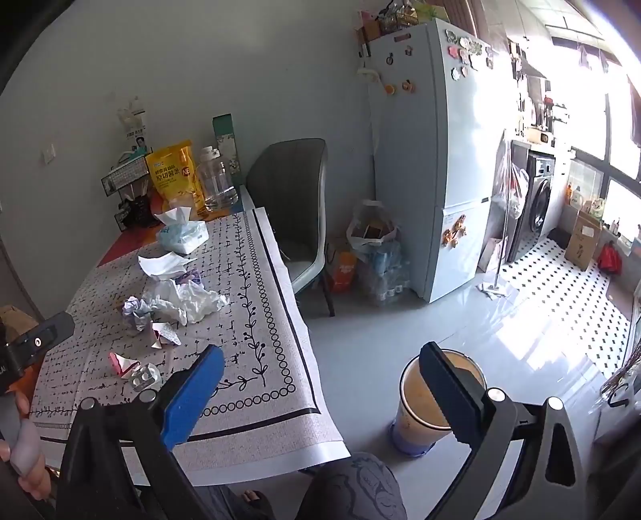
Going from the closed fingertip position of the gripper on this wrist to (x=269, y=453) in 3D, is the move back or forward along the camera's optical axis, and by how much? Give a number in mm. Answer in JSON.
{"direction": "forward", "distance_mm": 66}

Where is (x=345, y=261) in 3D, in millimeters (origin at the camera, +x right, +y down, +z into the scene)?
(135, -72, 1347)

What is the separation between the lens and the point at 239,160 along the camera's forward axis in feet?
3.453

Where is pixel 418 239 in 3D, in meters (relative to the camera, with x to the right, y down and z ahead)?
(0.493, -0.180, 1.170)

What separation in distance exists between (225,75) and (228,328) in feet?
3.715

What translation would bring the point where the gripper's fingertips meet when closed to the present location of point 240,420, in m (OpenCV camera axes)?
(-0.088, 0.123, 0.096)

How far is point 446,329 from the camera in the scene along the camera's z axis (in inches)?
44.43

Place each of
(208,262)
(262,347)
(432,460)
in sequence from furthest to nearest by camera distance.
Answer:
(432,460) > (208,262) > (262,347)

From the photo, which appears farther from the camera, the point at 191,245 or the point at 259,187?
the point at 259,187

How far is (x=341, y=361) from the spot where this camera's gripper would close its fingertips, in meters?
1.023

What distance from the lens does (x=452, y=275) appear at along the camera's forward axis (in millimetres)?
1226

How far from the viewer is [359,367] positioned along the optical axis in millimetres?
1045

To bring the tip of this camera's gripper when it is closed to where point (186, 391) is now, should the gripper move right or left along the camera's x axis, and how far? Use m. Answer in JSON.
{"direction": "left", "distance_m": 0.049}

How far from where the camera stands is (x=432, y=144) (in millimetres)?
843

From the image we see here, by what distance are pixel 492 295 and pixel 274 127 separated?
155.2 centimetres

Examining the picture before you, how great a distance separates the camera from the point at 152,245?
644 millimetres

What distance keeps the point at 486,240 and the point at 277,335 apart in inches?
60.64

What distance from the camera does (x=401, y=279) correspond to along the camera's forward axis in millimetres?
1300

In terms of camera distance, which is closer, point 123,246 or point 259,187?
point 123,246

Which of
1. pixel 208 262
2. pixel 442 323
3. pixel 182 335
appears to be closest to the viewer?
pixel 182 335

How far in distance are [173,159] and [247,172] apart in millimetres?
443

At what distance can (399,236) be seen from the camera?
131.0 centimetres

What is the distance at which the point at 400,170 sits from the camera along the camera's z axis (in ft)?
3.594

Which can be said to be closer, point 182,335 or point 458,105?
point 182,335

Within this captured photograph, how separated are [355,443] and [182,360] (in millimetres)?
767

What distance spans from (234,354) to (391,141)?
1.170 m

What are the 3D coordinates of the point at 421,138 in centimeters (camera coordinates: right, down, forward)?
(43.4, -58.4, 87.6)
